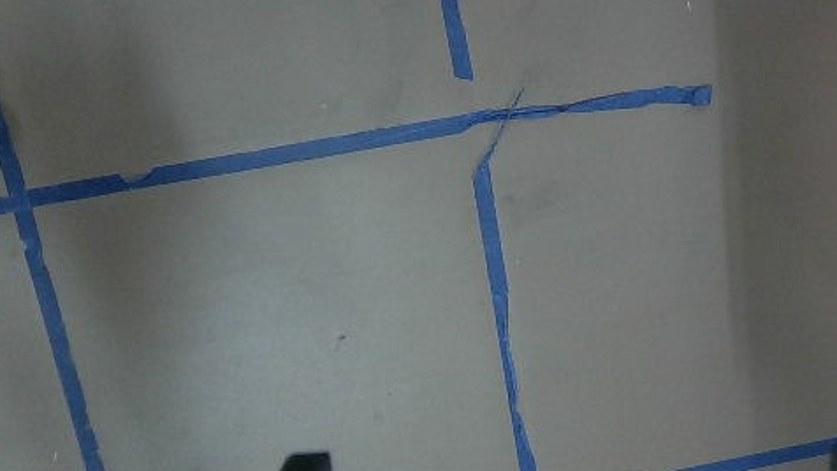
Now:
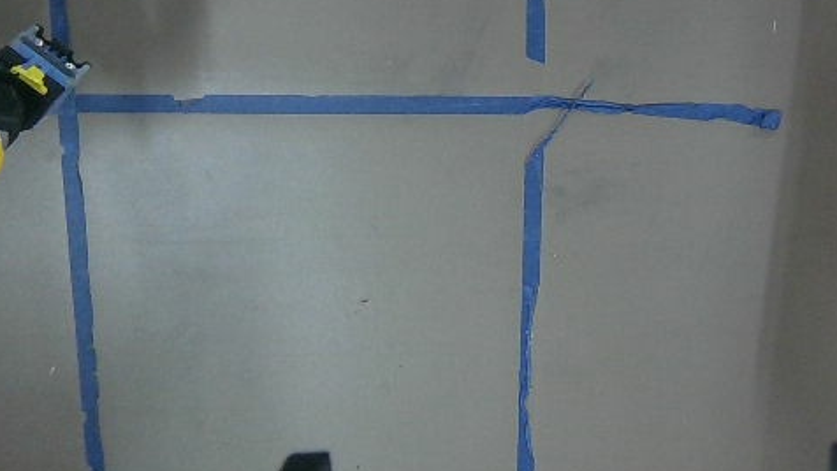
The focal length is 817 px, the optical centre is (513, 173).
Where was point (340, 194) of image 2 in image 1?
[299, 240]
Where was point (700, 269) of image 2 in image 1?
[661, 250]
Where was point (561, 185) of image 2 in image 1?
[511, 194]
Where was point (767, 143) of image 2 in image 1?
[702, 118]
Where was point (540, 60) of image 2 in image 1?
[469, 78]
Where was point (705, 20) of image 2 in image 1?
[621, 11]
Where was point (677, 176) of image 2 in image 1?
[622, 165]
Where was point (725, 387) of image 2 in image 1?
[705, 358]
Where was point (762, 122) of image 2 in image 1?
[693, 99]
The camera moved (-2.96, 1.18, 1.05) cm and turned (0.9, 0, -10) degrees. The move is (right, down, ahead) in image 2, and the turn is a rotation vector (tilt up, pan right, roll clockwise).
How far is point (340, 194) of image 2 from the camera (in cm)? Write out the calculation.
In image 1: (299, 240)
Lens distortion: small
Corrected for the turn = (299, 240) rotated by (-0.9, 0, 10) degrees = (289, 215)
Disparity in x = 289 - 340 = -51 px
Pixels from centre = 289 - 513 = -224 px
Depth = (focal length * move right - pixels from centre * move ahead) / disparity = (817 * (-2.96) - (-224) * 1.05) / (-51) = (-2418.32 - (-235.2)) / (-51) = -2183.12 / (-51) = 42.8 cm
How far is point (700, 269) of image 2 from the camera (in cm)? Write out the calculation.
In image 1: (661, 250)
Lens distortion: small
Corrected for the turn = (661, 250) rotated by (-0.9, 0, 10) degrees = (645, 287)
Disparity in x = 645 - 700 = -55 px
Pixels from centre = 645 - 513 = 132 px
Depth = (focal length * move right - pixels from centre * move ahead) / disparity = (817 * (-2.96) - 132 * 1.05) / (-55) = (-2418.32 - 138.6) / (-55) = -2556.92 / (-55) = 46.5 cm
